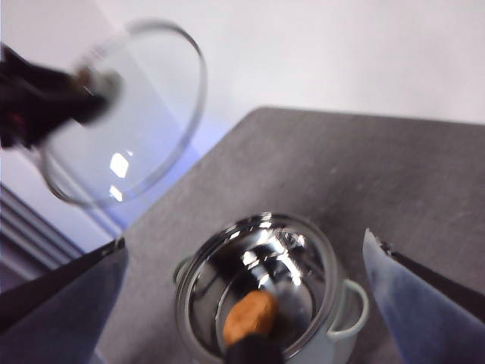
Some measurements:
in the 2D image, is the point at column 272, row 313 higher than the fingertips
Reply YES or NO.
NO
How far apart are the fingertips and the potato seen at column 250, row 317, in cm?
36.3
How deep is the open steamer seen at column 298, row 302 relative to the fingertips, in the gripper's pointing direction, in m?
0.309
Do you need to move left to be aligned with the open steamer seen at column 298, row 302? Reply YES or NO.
NO
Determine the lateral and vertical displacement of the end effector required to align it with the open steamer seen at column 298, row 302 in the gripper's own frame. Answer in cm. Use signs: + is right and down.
[7.9, 29.3]
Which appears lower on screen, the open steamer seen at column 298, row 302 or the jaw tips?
the open steamer seen at column 298, row 302
